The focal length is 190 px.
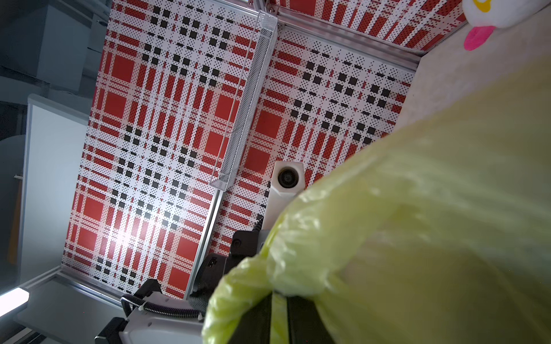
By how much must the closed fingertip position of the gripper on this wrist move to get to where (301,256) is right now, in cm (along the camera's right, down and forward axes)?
(0.9, -1.9, -1.9)

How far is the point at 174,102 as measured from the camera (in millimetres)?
636

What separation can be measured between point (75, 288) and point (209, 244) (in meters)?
0.550

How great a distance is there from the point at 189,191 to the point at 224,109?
11.30 inches

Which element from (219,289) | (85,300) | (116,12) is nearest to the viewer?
(219,289)

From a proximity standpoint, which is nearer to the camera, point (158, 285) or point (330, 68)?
point (158, 285)

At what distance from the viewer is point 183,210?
2.200 feet

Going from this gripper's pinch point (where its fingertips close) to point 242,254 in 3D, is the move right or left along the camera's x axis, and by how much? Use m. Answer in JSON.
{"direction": "left", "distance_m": 0.031}

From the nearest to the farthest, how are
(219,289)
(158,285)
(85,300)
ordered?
1. (219,289)
2. (158,285)
3. (85,300)

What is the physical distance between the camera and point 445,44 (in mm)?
407

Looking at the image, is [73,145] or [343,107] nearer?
[343,107]

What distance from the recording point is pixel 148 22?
0.616m

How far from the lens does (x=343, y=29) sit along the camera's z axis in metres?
0.541

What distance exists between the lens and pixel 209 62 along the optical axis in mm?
612

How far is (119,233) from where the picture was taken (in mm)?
702

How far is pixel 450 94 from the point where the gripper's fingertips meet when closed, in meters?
0.435

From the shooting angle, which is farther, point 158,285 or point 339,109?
point 339,109

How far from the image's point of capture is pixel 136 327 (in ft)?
0.883

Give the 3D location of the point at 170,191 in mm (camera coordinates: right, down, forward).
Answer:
(-372, 71, 668)

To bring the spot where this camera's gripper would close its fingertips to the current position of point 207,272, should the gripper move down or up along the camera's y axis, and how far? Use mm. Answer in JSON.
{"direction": "down", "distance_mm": 60}

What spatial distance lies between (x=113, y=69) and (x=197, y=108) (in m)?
0.313

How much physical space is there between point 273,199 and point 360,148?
0.479m

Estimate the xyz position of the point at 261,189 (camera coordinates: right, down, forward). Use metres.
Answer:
(-0.053, 0.061, 0.638)

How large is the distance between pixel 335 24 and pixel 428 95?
0.309 meters

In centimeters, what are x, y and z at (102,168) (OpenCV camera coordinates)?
(-62.2, -0.2, 68.2)

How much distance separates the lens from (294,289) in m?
0.073

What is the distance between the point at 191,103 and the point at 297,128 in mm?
357
